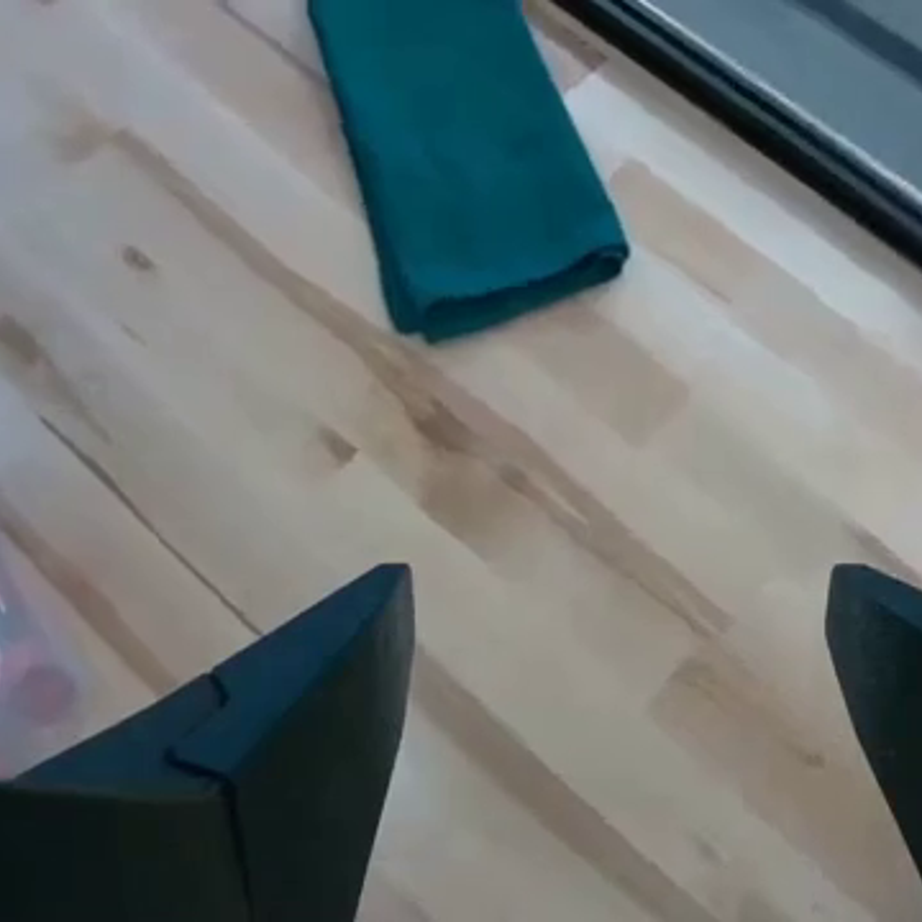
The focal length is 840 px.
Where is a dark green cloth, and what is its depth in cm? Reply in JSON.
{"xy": [498, 231], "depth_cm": 42.0}
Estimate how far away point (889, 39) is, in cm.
164.3
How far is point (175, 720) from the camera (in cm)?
6.4
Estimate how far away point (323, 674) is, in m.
0.073
